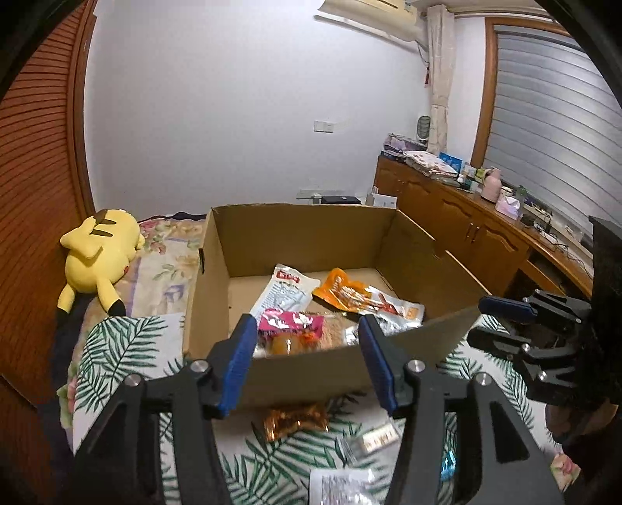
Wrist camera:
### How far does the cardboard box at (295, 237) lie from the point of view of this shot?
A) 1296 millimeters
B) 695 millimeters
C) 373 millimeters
C

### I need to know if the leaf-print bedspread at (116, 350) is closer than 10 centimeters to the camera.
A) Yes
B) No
B

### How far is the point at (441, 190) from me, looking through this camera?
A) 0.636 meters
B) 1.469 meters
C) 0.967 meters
B

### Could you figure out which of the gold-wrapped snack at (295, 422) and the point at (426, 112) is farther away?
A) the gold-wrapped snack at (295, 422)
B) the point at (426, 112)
B

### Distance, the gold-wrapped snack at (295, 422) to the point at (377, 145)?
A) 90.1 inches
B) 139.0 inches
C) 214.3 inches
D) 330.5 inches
A

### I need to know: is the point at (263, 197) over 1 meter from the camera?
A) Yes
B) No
A

